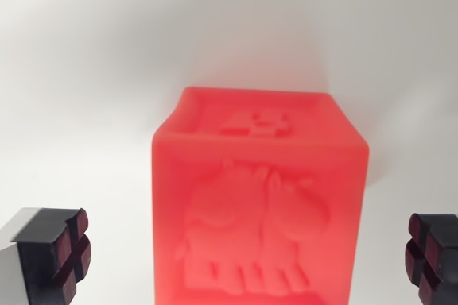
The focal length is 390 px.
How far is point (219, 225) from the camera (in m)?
0.106
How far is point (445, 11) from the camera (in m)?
0.136
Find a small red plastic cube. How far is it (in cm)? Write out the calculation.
Position in the image: (259, 170)
Edges: (153, 196), (362, 196)
Span in the image = 362 − 153 = 209 px
True span ≈ 5.5 cm
Depth = focal length × true span / span in the image = 390 × 5.5 / 209 = 10.3 cm
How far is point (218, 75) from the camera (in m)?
0.143
